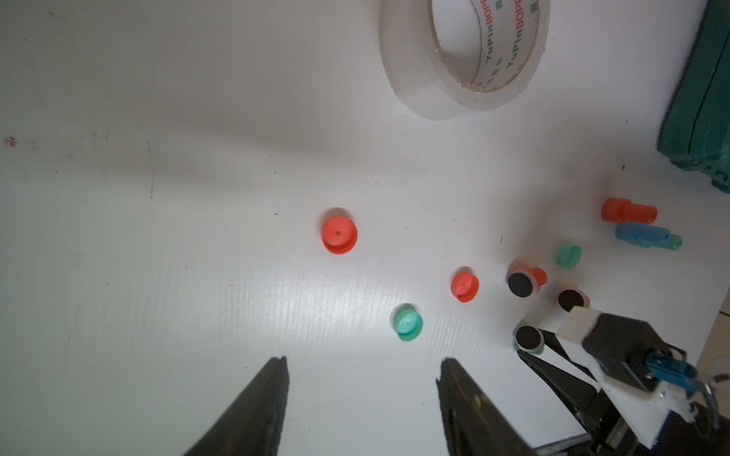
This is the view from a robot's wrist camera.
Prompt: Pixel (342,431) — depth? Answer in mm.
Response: 231 millimeters.

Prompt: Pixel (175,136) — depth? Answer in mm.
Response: 146 millimeters.

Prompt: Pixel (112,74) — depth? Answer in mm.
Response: 131 millimeters.

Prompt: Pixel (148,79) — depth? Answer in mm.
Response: 137 millimeters.

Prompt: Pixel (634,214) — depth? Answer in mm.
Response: 268 millimeters.

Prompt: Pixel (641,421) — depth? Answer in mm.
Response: 186 millimeters.

